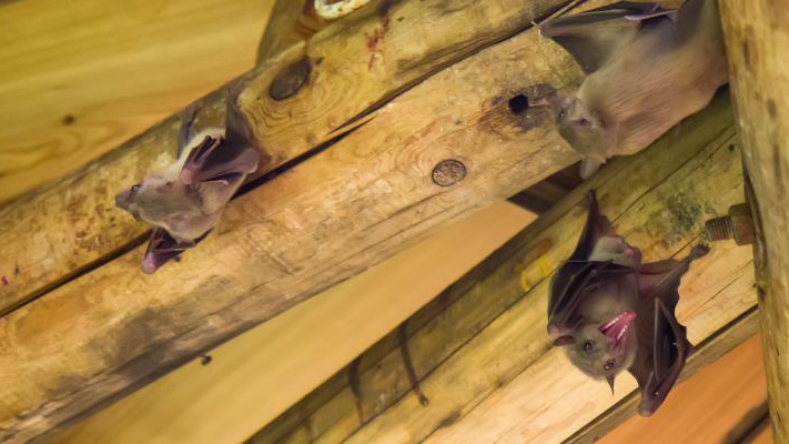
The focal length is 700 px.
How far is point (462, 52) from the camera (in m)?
0.472
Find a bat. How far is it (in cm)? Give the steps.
Location: (620, 311)
Endpoints: (589, 193), (660, 404)
Size in pixels = sqrt((660 - 589)**2 + (404 - 193)**2) = 223 px
Real size ~ 15.0 cm
Distance from the camera = focal length * real size / size in pixels = 700 * 15.0 / 223 = 47.1 cm
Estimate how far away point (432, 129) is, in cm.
48.4
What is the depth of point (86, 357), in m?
0.574
